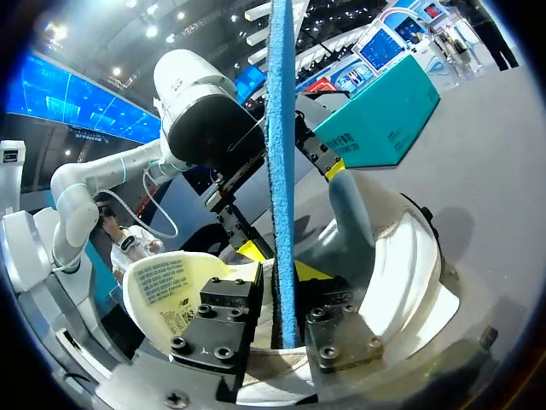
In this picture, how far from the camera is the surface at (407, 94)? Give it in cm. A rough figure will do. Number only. 26
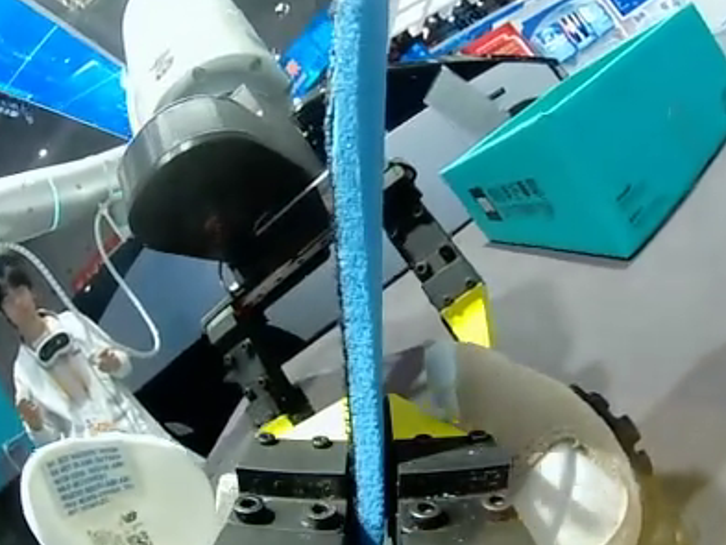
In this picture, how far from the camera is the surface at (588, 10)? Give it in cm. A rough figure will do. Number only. 508
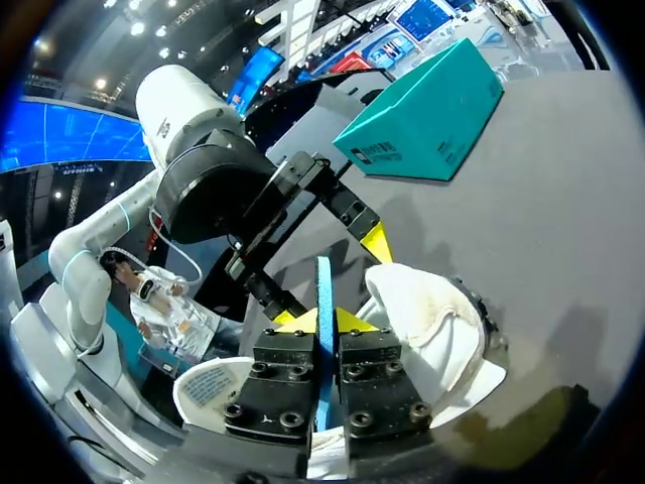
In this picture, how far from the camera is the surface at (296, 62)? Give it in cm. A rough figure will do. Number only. 510
